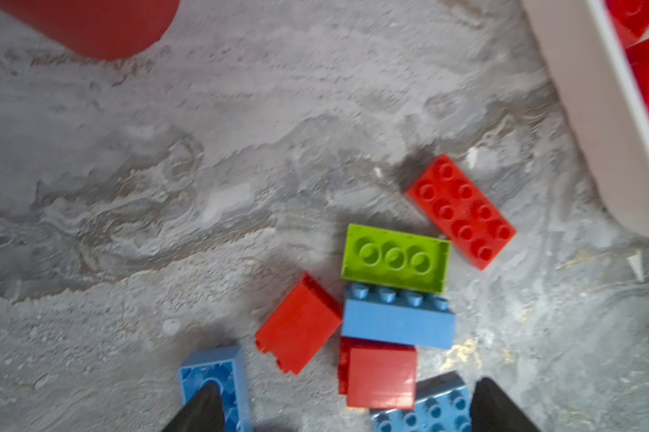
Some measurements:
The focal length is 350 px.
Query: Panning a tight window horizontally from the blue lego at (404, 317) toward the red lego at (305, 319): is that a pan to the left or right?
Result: left
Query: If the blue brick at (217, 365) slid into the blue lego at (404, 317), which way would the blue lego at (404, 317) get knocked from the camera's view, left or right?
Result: right
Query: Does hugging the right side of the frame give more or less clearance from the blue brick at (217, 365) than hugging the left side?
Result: more
